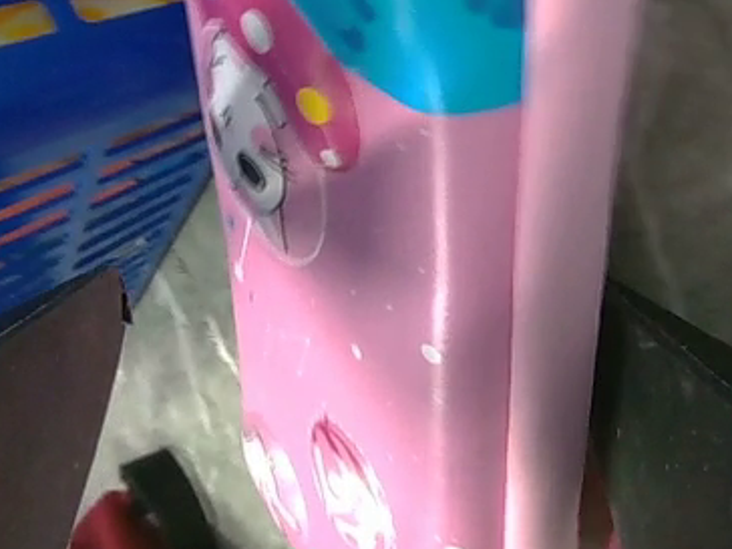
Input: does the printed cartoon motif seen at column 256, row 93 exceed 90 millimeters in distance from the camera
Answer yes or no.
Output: yes
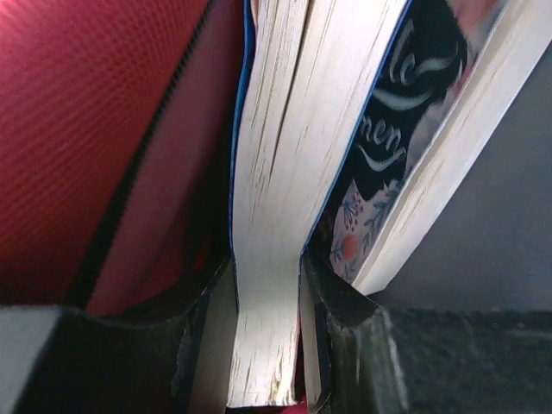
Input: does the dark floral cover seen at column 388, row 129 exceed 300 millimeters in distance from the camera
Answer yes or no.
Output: no
